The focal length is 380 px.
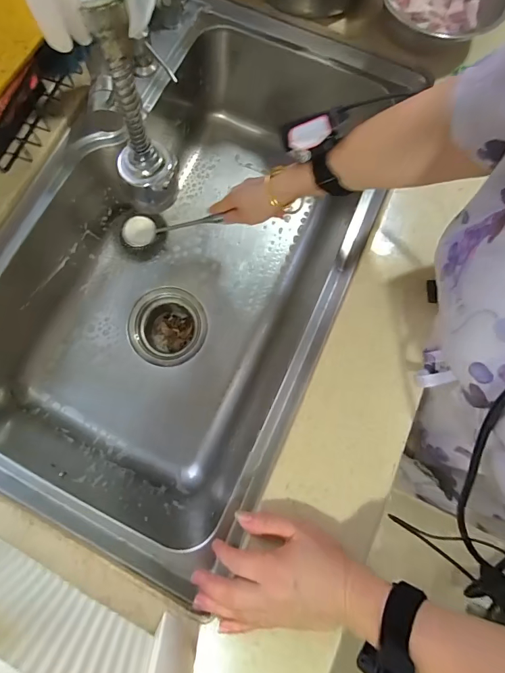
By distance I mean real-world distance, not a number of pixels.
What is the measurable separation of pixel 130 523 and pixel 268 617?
0.165 metres

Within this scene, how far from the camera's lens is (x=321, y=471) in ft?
1.422

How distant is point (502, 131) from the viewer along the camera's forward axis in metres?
0.269

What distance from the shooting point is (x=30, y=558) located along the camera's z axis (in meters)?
0.366

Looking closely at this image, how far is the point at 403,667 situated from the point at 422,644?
0.031m

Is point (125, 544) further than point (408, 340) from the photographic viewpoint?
No

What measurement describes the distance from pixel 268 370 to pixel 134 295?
0.270m

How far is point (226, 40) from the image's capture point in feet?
1.809

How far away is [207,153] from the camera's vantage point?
0.710 meters

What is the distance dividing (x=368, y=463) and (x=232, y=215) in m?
0.347

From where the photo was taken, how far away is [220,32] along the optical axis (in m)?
0.540

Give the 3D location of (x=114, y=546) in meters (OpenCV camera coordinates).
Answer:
(-0.147, 0.211, 0.416)

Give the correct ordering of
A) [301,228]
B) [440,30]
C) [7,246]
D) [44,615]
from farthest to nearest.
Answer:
[301,228] → [440,30] → [7,246] → [44,615]

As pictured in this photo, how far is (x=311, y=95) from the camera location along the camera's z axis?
611mm

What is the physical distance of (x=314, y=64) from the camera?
554mm

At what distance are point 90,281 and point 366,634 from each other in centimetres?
58.3

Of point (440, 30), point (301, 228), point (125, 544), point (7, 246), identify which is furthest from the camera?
point (301, 228)

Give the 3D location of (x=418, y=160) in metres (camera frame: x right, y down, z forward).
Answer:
(0.148, -0.163, 0.350)

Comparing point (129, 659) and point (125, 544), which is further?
point (125, 544)

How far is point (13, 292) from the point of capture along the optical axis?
0.577m

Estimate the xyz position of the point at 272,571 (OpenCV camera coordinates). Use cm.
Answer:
(1.2, 20.3, 38.4)

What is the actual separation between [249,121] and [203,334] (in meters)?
0.423

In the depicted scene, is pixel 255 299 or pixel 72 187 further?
pixel 255 299
